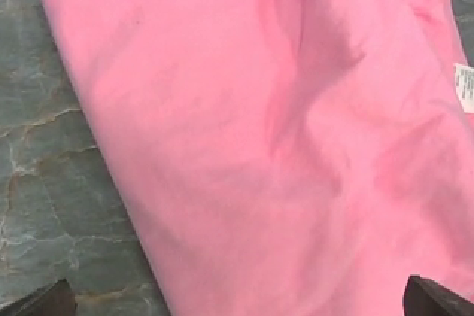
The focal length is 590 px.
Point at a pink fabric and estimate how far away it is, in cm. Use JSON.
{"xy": [260, 67], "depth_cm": 29.6}
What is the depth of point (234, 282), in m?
0.275
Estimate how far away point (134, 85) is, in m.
0.276
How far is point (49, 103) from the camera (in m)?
0.291
